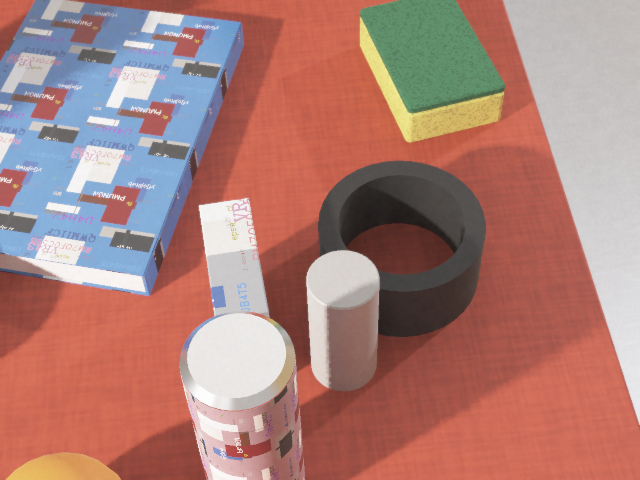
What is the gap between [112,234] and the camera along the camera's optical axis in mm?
676

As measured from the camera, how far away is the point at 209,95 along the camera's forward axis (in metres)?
0.75

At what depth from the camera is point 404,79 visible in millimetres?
735

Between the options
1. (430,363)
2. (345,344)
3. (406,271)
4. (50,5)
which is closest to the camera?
(345,344)

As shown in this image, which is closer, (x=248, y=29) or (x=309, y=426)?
(x=309, y=426)

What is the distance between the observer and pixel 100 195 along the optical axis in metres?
0.70

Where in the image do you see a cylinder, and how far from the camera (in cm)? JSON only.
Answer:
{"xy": [343, 319], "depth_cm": 56.7}

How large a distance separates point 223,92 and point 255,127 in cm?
3.9

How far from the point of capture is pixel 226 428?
48.9cm

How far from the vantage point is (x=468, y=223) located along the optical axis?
641 mm

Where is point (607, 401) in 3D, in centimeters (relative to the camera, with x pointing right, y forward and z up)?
(16.6, 61.9, -9.3)

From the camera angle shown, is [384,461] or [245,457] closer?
[245,457]

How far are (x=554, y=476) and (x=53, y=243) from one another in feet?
1.09

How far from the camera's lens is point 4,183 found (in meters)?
0.70

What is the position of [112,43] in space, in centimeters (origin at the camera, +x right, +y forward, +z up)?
(-15.2, 78.5, 14.4)

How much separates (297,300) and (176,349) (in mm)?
81

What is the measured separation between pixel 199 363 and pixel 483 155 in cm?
32.3

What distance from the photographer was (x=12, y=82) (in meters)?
0.76
